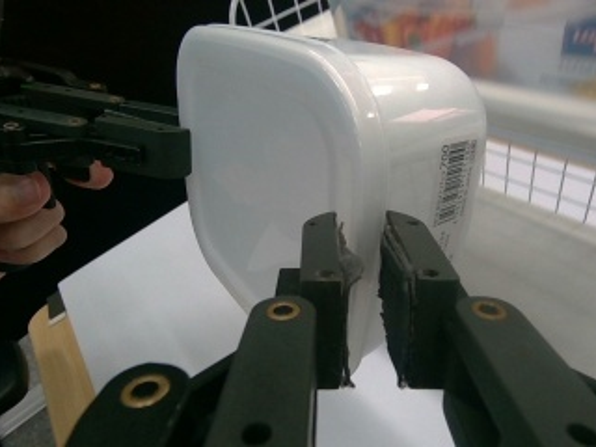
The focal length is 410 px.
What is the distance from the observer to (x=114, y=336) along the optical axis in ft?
1.408

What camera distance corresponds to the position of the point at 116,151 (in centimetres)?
18.5

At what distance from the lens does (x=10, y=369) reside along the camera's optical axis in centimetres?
39.8

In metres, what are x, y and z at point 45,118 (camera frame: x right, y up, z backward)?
(-0.107, 0.045, -0.179)

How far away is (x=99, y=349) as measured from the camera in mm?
423

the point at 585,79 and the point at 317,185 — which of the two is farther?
the point at 585,79

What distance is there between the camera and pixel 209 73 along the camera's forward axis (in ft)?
0.562

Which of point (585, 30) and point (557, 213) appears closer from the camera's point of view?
point (585, 30)

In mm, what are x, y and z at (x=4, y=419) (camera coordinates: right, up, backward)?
(-831, -559, -1205)

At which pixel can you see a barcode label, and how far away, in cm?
(457, 177), 13.1 cm

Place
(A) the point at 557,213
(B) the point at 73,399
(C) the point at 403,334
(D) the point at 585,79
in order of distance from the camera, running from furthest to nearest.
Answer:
(B) the point at 73,399 → (A) the point at 557,213 → (D) the point at 585,79 → (C) the point at 403,334

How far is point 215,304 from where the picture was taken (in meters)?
0.420

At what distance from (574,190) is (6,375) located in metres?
0.572

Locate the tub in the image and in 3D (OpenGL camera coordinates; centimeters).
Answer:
[304,159], at (0.2, 2.0, -12.6)

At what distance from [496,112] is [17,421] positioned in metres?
1.482

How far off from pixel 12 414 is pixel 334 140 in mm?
1493

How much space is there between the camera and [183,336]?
1.316ft

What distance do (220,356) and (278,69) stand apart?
0.992ft

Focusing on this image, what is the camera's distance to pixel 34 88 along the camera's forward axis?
20.2cm
